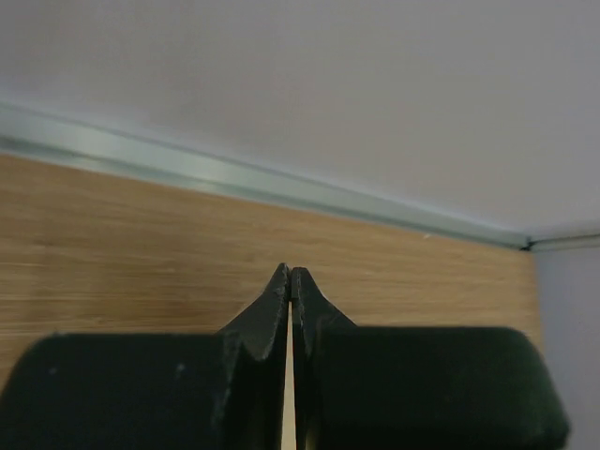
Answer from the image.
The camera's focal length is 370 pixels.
How far off is the point at (575, 382) from whoever took this picture? 64.5 cm
How far off is the point at (322, 221) from whoever took this picture? 37.8 cm
How far off is the point at (526, 211) from whoever took this picture? 52.6 cm
How far off is the point at (207, 182) from whoever took this picture? 32.0 cm
